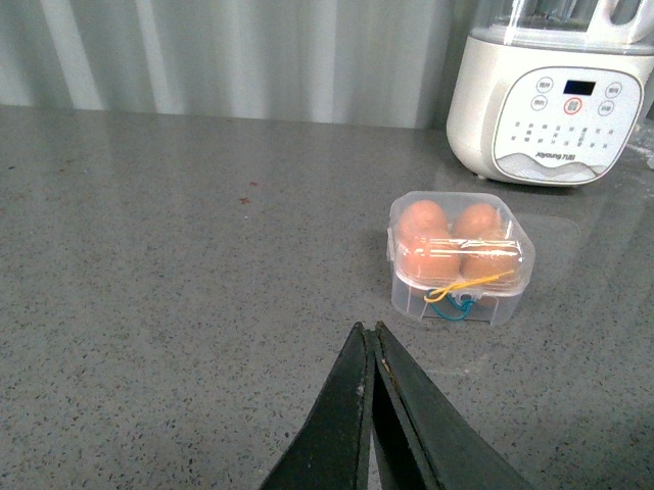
> Pick the farther one: pixel x=416, y=468 or the box at x=460, y=258.
the box at x=460, y=258
> How much distance lies between pixel x=377, y=26 and the box at x=460, y=258, point to point?
0.532 m
> Distance of pixel x=337, y=236 from the lens?
0.405 m
> Of pixel x=351, y=439 and pixel x=206, y=273, which lies nearer to the camera?
pixel x=351, y=439
> Tell me the distance between the camera and pixel x=377, y=26.
0.663 m
> What's the as-the-crow-flies distance from pixel x=351, y=439 to pixel x=337, y=236?
0.345 m
> What's the range from the camera to pixel x=605, y=209?
0.496 m
> how far is it pixel x=605, y=209 to pixel x=268, y=221
0.409 m
